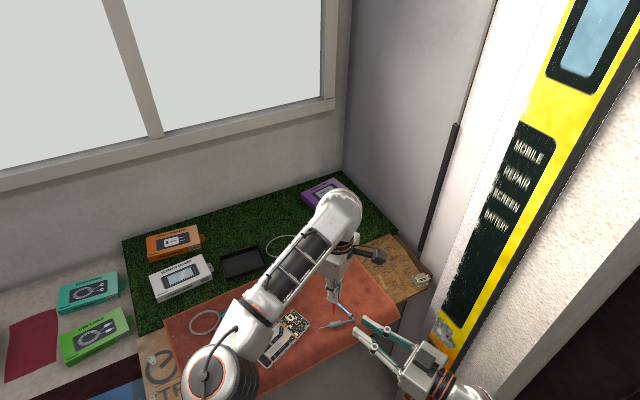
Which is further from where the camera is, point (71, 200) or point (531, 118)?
point (71, 200)

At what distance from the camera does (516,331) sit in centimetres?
71.6

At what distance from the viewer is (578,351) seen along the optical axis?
35.45 inches

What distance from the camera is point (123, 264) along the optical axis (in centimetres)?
113.1

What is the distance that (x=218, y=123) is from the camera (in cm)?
103.2

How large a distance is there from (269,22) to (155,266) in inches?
29.60

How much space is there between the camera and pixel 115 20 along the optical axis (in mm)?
771

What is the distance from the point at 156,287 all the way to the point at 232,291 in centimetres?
20.1

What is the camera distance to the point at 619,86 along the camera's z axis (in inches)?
17.17

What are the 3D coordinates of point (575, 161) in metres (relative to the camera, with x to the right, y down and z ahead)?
(0.355, -0.053, 0.509)

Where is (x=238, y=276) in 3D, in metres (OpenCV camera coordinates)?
(-0.229, 0.215, 1.029)

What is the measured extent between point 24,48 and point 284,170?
0.752 meters

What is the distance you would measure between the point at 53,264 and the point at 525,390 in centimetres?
145.6

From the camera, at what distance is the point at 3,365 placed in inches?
35.28

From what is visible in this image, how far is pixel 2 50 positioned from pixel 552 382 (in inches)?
60.14

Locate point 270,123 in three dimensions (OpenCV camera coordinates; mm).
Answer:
(-149, -230, 1101)

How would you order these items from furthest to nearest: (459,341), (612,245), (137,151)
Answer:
(137,151) → (459,341) → (612,245)

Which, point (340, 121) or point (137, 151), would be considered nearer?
point (137, 151)

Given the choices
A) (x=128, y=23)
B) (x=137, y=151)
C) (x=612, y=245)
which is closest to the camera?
(x=612, y=245)

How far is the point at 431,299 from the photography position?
1.121 meters

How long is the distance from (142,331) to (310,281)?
0.443 metres

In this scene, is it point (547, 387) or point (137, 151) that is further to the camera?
point (547, 387)

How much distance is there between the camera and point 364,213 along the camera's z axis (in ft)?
4.098
